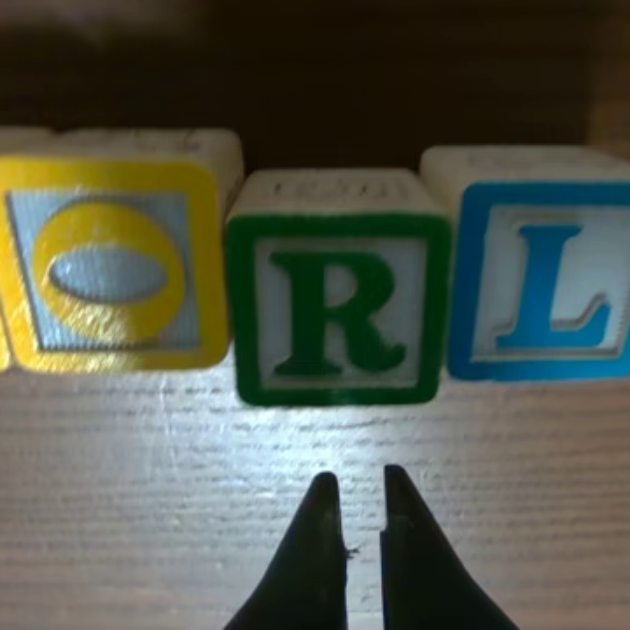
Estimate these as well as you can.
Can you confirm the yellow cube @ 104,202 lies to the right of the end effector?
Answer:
no
